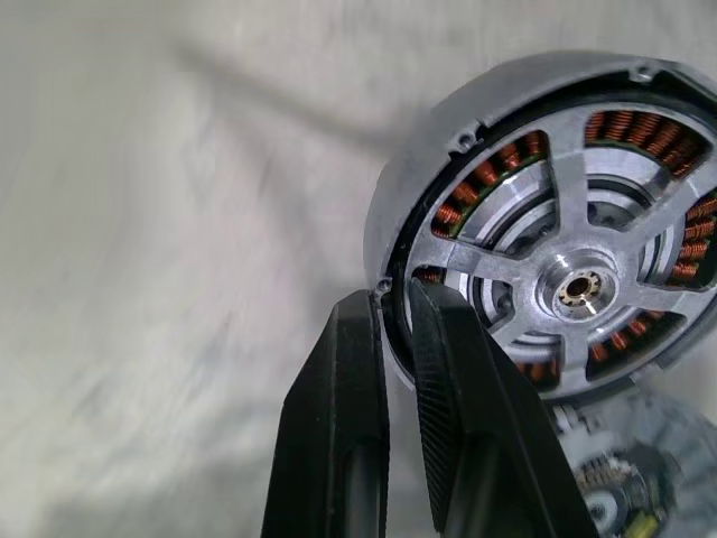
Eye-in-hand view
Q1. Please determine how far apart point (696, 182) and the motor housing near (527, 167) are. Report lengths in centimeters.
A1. Roughly 3.7 cm.

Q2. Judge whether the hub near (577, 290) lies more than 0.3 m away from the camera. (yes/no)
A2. No.

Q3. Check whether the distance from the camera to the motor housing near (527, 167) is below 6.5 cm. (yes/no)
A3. No.

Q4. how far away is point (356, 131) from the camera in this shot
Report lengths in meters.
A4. About 0.135 m.

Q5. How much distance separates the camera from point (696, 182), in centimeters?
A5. Somewhere near 9.4 cm.

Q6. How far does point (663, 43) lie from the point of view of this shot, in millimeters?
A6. It's roughly 145 mm from the lens.

